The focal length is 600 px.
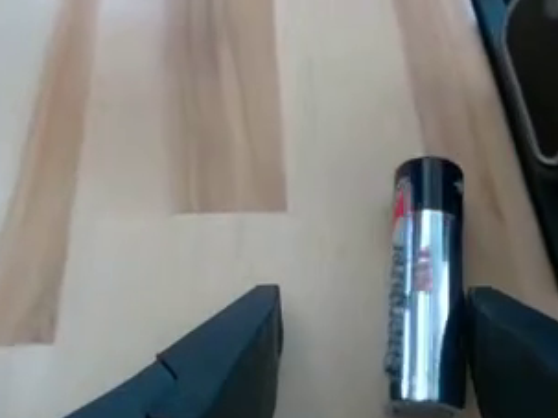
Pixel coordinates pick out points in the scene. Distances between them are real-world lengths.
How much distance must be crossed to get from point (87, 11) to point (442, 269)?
0.350ft

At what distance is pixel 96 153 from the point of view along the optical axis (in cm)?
12.9

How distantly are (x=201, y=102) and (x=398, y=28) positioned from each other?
2.23 inches

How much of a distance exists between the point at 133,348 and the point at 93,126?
0.051m

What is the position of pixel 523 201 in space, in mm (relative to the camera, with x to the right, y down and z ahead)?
(55, -2, 129)

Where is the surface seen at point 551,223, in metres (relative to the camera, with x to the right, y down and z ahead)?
(0.058, 0.003, 0.123)

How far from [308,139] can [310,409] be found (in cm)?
5.9

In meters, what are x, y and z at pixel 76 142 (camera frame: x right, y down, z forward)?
(-0.043, -0.014, 0.130)

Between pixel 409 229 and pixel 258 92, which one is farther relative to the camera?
pixel 258 92

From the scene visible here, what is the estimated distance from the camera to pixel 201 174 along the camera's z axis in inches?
5.04

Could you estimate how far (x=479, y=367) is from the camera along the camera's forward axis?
0.309ft

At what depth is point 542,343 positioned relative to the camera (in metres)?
0.078

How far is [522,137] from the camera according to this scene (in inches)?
5.20

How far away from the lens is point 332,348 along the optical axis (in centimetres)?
11.0

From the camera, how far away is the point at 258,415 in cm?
9.0

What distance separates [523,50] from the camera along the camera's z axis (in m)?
0.127

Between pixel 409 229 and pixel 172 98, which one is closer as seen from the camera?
pixel 409 229

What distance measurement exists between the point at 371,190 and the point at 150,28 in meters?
0.068

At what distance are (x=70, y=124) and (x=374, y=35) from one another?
0.077 m

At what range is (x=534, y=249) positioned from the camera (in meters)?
0.124
